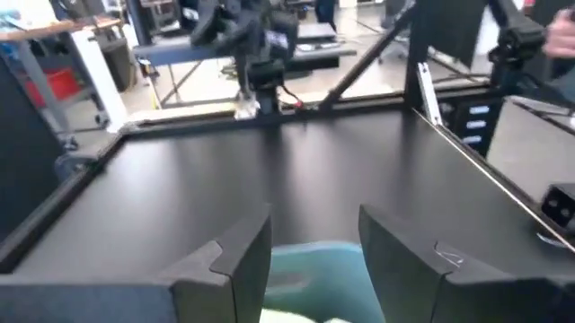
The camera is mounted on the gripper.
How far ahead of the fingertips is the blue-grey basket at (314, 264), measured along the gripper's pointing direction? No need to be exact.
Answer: approx. 0.09 m
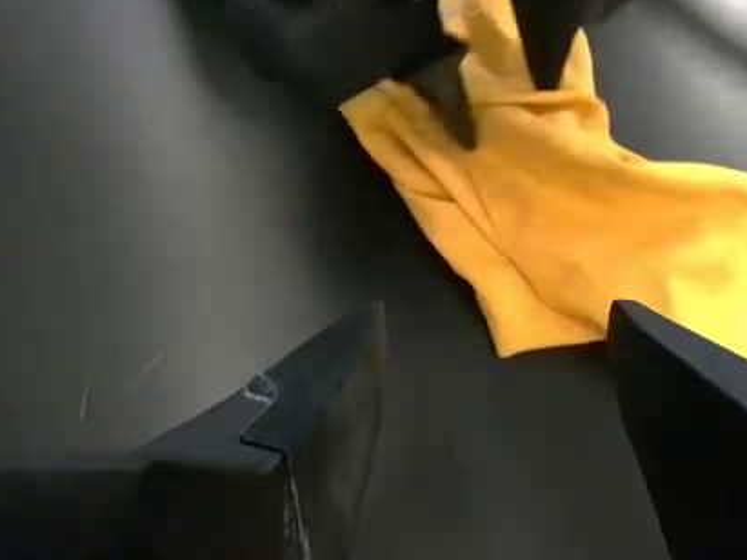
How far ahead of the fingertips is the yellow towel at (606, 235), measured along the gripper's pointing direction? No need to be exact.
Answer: approx. 0.16 m
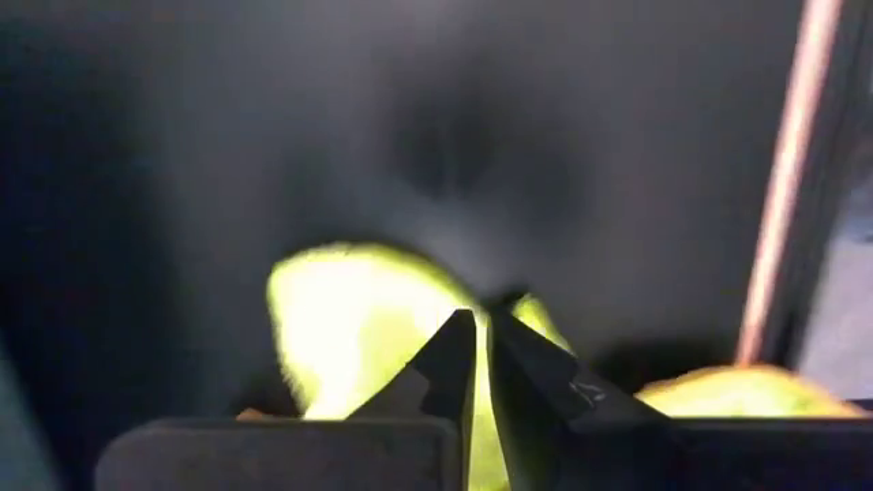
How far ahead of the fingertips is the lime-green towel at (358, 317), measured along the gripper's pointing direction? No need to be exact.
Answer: approx. 0.03 m
